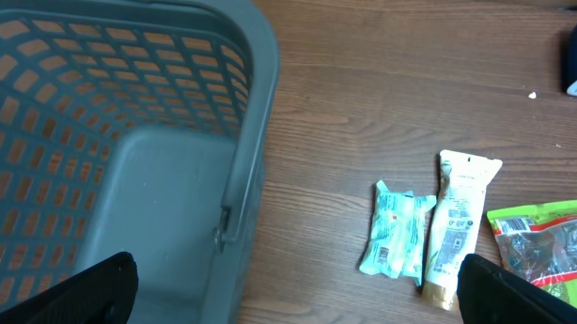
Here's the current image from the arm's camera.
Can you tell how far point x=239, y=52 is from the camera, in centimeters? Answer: The camera sees point x=239, y=52 at a depth of 23.4 centimeters.
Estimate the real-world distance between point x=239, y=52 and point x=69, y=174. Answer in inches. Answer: Taking depth into account, point x=239, y=52 and point x=69, y=174 are 11.7 inches apart.
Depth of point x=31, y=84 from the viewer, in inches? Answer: Along the camera's viewing axis, point x=31, y=84 is 12.5 inches out.
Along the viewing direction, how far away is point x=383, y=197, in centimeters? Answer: Relative to the camera, point x=383, y=197 sits at a depth of 41.7 centimeters.
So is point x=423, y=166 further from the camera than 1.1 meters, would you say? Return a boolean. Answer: False
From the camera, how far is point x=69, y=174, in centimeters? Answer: In this image, the depth of point x=69, y=174 is roughly 38.3 centimeters.
